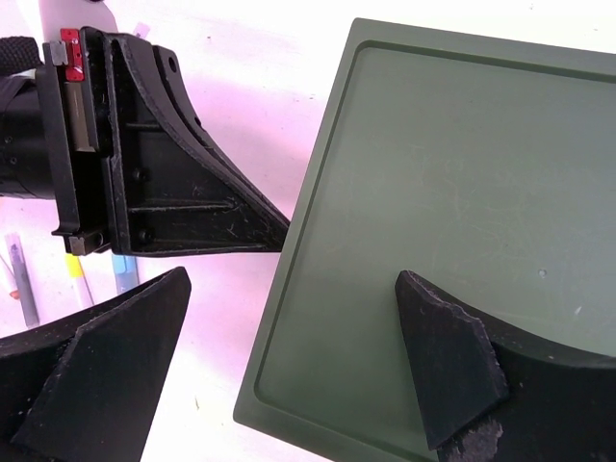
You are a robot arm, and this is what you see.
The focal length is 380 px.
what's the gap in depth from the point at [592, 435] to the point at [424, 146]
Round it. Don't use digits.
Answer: Ten centimetres
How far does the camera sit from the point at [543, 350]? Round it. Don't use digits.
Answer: Seven centimetres
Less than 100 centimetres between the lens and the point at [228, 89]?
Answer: Yes
